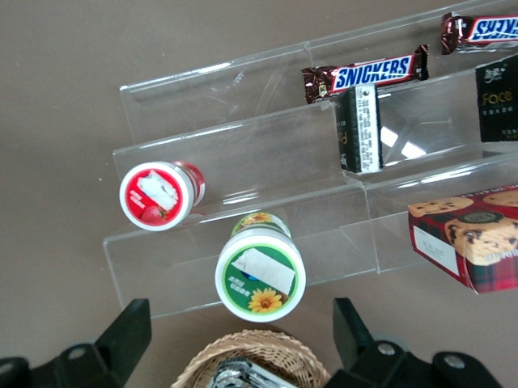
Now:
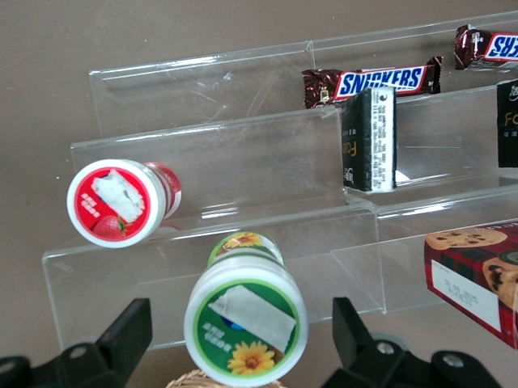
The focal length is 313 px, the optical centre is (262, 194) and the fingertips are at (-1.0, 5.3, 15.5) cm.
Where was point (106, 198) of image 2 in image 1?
[149, 193]
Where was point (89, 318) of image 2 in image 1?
[142, 287]
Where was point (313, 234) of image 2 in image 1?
[314, 211]
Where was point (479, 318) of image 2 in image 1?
[445, 267]
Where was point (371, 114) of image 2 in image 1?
[357, 107]
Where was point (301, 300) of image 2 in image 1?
[298, 257]
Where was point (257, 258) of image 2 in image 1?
[266, 229]
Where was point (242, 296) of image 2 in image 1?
[255, 255]
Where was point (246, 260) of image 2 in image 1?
[257, 231]
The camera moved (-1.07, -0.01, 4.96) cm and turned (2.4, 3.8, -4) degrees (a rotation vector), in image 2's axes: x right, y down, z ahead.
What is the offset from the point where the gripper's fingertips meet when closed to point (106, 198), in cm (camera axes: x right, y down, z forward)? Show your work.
In image 1: (149, 193)
Lens distortion: small
Without the rotation = (149, 193) rotated by (-2.4, -3.8, 4) degrees = (125, 197)
Parallax in x = 125 − 106 = 19 px
Pixels from centre = 125 − 262 = -137 px
Depth = (focal length × move right − pixels from centre × move ahead) ÷ parallax = (313 × (-1.07) − (-137) × 4.96) ÷ 19 = (-334.91 − (-679.52)) ÷ 19 = 344.61 ÷ 19 = 18.1 cm
Right of the camera = (x − centre x) × depth ÷ focal length = (106 − 262) × 18.1 ÷ 313 = -9.0 cm
Down from the camera = (y − centre y) × depth ÷ focal length = (198 − 194) × 18.1 ÷ 313 = 0.2 cm
From the fingertips = (right, down, depth) − fingertips = (-9.0, 0.2, 18.1) − (-1.0, 5.3, 15.5) = (-8.0, -5.1, 2.6) cm
If I closed now, would that point be between the fingertips? no
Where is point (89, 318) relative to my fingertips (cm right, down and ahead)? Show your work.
In image 1: (142, 287)
Lens distortion: small
Without the rotation = (142, 287) rotated by (-2.4, -3.8, 4) degrees = (109, 295)
Parallax in y = 295 − 318 = -23 px
Pixels from centre = 295 − 194 = 101 px
Depth = (focal length × move down − pixels from centre × move ahead) ÷ parallax = (313 × (-0.01) − 101 × 4.96) ÷ (-23) = (-3.13 − 500.96) ÷ (-23) = -504.09 ÷ (-23) = 21.9 cm
Right of the camera ≈ -12.3 cm
Down from the camera ≈ 8.8 cm
From the fingertips = (right, down, depth) − fingertips = (-12.3, 8.8, 21.9) − (-1.0, 5.3, 15.5) = (-11.3, 3.5, 6.4) cm
If I closed now, would that point be between the fingertips? no
